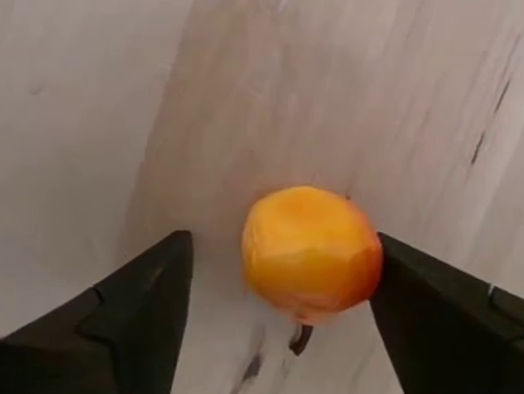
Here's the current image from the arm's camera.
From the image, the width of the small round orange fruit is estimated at 1.1 in.
